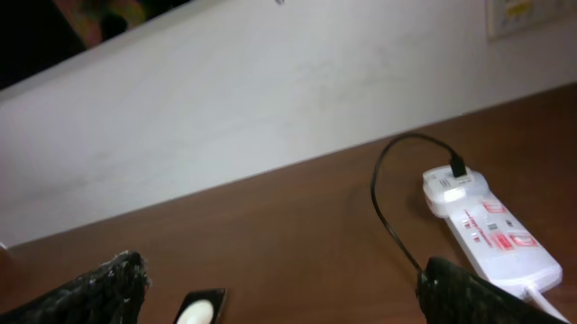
(1) Along the tool's pointing axis, how far past the tip is the white adapter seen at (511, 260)? Roughly is fine.
Solution: 6 in
(2) to reach the white adapter do the jaws go right? Return a boolean.
Solution: True
